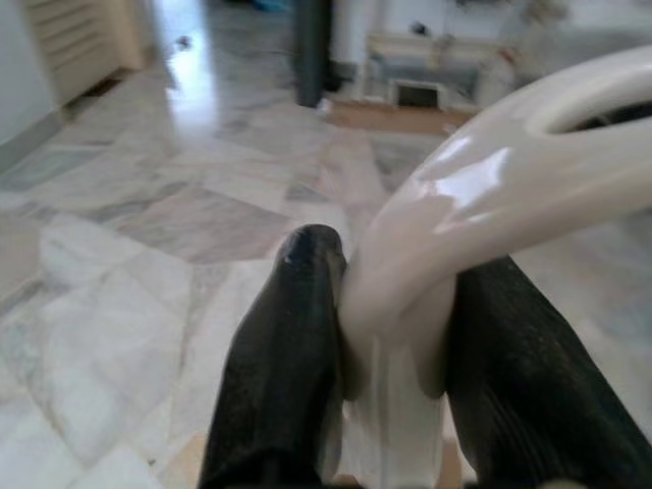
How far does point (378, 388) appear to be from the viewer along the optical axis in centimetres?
7.0

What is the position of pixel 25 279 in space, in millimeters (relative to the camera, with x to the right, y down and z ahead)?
(-750, 96, 1007)

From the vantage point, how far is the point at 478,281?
0.212 ft

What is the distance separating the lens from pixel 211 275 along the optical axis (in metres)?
1.05

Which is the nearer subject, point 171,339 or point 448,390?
point 448,390

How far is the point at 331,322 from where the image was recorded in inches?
2.46

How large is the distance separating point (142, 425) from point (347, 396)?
85.3cm

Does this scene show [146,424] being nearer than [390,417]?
No

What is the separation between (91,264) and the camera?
3.460 ft

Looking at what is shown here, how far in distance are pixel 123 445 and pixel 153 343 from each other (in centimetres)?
20.9

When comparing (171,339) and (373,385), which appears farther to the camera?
(171,339)

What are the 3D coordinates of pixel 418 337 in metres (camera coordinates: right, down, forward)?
(0.014, 0.015, 0.064)

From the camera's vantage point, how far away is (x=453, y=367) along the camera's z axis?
0.221 ft

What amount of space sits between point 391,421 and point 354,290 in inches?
1.23

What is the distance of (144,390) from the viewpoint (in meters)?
0.82

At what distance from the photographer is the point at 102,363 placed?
858mm

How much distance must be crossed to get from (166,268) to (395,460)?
1063 millimetres

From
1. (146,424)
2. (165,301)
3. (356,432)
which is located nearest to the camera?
(356,432)

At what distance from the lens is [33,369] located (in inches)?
33.20

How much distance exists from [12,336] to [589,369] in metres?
1.12

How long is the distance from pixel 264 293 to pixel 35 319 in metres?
1.09

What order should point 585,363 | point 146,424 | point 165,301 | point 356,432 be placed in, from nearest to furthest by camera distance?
point 585,363 → point 356,432 → point 146,424 → point 165,301

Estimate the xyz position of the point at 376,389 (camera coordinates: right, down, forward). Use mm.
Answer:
(8, 26, 71)
